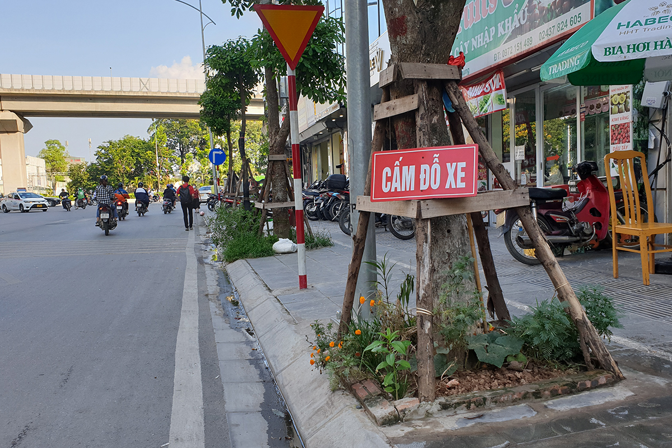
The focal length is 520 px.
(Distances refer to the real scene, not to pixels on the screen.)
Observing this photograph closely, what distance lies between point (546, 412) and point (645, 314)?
8.04 feet

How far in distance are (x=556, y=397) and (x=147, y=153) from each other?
75534 millimetres

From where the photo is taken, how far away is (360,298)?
3723mm

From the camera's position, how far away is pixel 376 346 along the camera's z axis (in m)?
3.12

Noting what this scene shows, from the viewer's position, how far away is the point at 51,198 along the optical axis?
48.0m

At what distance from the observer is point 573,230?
750 centimetres

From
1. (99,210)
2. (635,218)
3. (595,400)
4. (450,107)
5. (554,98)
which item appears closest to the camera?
(595,400)

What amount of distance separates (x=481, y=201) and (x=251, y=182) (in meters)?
17.8

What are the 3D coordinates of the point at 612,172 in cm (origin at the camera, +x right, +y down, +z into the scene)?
(446, -83, 845)

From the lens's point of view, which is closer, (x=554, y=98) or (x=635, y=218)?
(x=635, y=218)

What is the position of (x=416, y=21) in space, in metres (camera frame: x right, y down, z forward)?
(0.54, -1.34, 3.47)

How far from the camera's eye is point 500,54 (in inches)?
395

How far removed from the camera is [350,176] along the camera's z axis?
4.27m

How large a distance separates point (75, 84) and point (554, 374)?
1694 inches

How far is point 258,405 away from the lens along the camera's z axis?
3801 mm

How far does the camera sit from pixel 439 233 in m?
3.46

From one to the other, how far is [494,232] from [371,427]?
9417mm

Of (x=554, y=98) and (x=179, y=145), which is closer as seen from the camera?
(x=554, y=98)

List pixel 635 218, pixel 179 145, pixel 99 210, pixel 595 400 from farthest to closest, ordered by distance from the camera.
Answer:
pixel 179 145 → pixel 99 210 → pixel 635 218 → pixel 595 400

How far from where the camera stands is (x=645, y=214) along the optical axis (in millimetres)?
7840

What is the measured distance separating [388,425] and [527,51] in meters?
8.06

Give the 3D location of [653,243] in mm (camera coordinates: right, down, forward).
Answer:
(3686, 231, 6082)

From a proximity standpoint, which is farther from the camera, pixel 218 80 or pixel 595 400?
pixel 218 80
